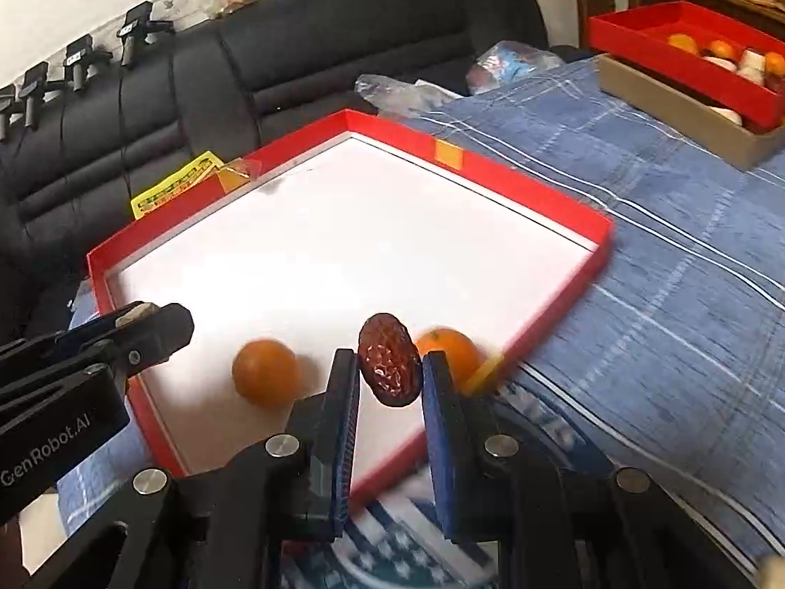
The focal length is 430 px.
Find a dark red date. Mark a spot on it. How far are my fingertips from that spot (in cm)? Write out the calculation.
Where the fingertips would meet: at (390, 381), depth ≈ 12.9 cm
Dark red date: at (386, 354), depth ≈ 11.7 cm
Forward = object depth − fingertip depth = 11.7 − 12.9 = -1.2 cm
Right of the fingertips ≈ -0.1 cm
Down from the fingertips ≈ -1.1 cm
Distance = √(forward² + right² + down²) = √((-1.2)² + (-0.1)² + (-1.1)²) = 1.6 cm
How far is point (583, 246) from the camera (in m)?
0.244
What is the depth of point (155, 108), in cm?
94.5
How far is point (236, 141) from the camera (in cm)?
101.5
